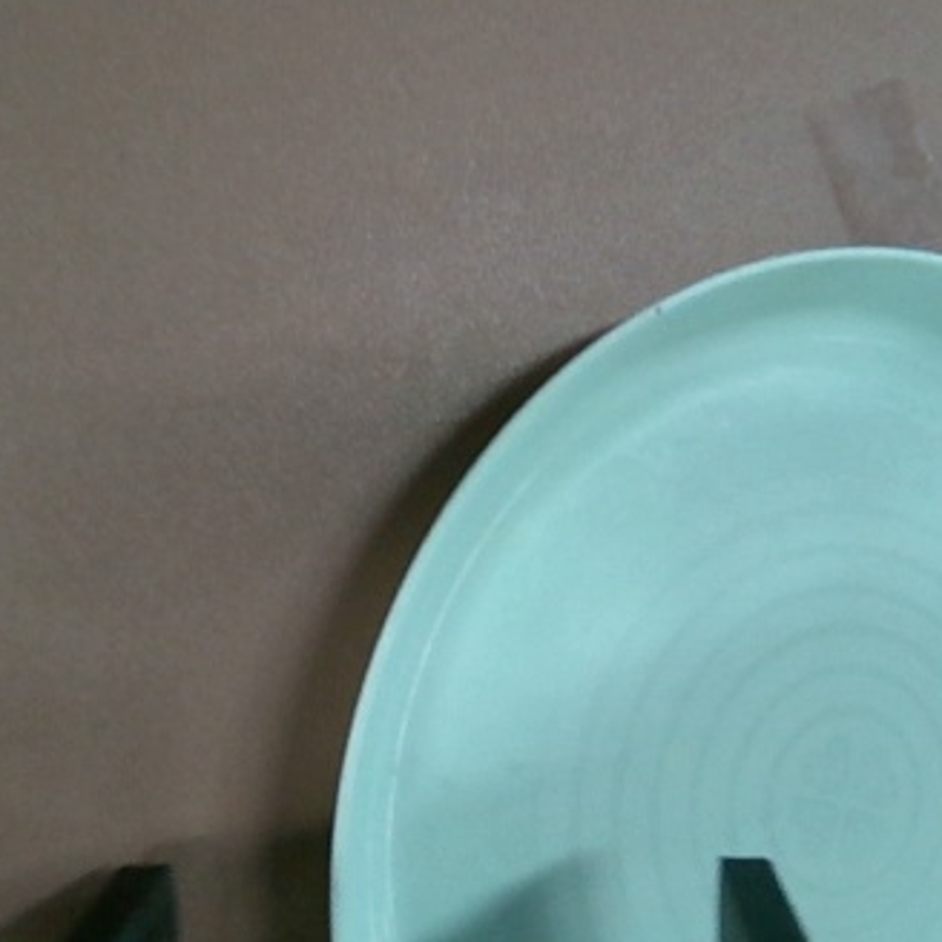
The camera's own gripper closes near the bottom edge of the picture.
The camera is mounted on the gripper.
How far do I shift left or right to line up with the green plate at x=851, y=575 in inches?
Right 2.6 inches.
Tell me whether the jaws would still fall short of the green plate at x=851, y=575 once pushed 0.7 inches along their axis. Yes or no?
Yes.
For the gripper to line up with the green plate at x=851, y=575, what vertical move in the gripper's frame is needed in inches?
Up 1.7 inches.
